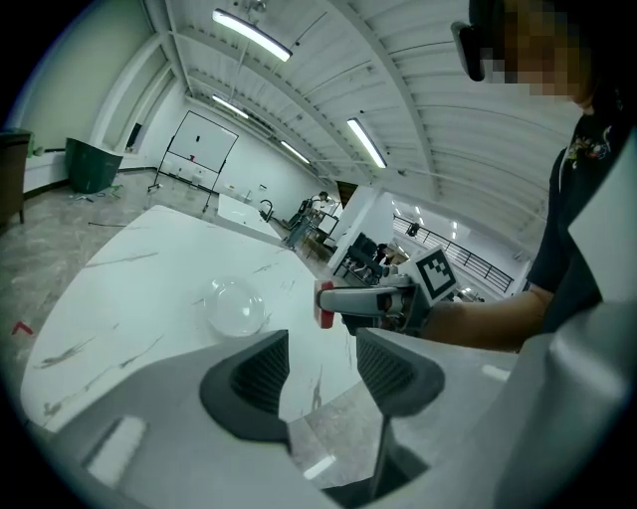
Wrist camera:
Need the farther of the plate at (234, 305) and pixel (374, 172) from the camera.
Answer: Pixel (374, 172).
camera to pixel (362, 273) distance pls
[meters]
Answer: About 3.50 m.
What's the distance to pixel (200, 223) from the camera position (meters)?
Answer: About 0.53 m.
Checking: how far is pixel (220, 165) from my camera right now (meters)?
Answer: About 2.61 m.
